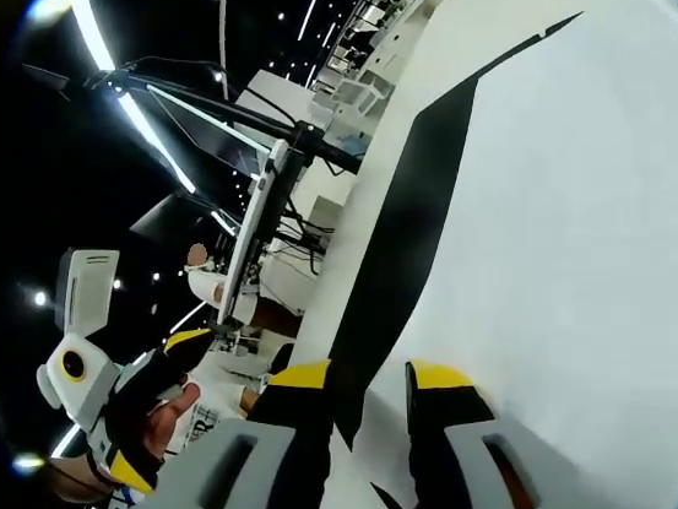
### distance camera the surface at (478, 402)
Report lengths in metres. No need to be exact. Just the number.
0.07

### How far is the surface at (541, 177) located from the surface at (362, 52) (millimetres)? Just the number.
5076

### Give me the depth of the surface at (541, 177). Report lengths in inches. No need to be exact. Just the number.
3

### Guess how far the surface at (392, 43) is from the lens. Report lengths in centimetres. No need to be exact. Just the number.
176

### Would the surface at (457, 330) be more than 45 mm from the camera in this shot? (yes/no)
Yes.

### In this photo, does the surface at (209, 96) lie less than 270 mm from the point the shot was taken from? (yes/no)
No.

